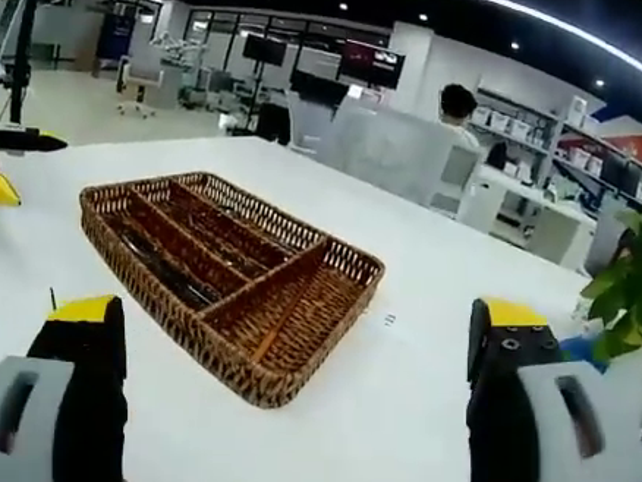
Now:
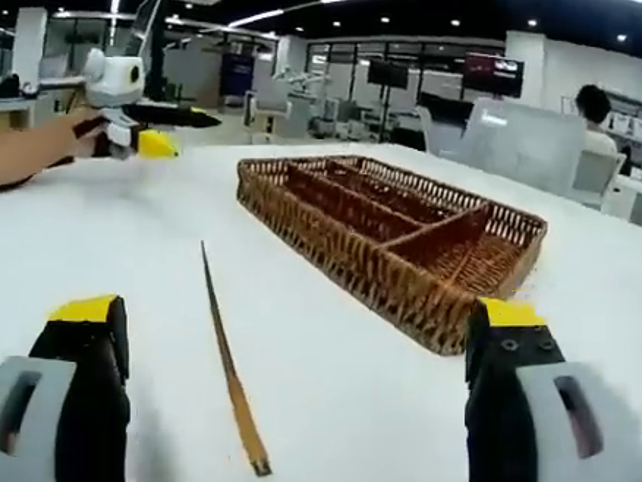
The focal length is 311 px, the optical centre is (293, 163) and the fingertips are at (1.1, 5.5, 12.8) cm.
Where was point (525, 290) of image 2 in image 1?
[356, 330]
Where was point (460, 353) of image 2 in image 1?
[279, 406]
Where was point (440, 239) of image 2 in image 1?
[268, 285]
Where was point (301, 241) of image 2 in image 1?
[137, 286]
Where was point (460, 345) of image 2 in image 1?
[279, 398]
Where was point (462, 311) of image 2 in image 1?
[269, 384]
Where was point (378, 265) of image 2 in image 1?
[198, 332]
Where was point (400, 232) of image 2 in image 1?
[226, 285]
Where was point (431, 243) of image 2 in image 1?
[258, 292]
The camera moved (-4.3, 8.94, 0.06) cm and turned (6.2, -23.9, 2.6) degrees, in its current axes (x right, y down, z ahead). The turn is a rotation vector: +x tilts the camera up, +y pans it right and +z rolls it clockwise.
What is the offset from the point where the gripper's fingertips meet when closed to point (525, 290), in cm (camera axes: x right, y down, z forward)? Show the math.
Same point in image 1: (356, 330)
Lens distortion: too large to triangulate
Estimated depth ≈ 23.6 cm
Right of the camera ≈ 24.2 cm
Down from the camera ≈ 13.4 cm
Offset = (right, down, depth) - fingertips = (24.2, 13.4, 23.6) - (1.1, 5.5, 12.8) = (23.1, 7.9, 10.8) cm
Between the fingers? no
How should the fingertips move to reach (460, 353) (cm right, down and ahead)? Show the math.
Same point in image 1: (279, 406)
Lens distortion: too large to triangulate
Estimated depth ≈ 16.5 cm
Right of the camera ≈ 11.8 cm
Down from the camera ≈ 13.5 cm
Offset = (right, down, depth) - fingertips = (11.8, 13.5, 16.5) - (1.1, 5.5, 12.8) = (10.7, 8.0, 3.7) cm
Between the fingers? no
